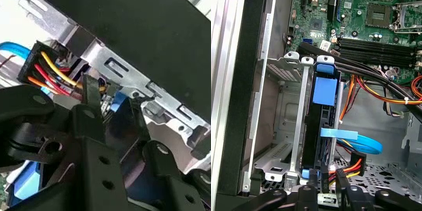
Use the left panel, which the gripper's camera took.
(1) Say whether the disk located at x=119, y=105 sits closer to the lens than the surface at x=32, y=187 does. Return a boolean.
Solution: True
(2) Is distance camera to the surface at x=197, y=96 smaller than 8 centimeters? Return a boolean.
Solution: False
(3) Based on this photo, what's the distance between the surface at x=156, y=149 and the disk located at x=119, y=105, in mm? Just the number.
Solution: 50
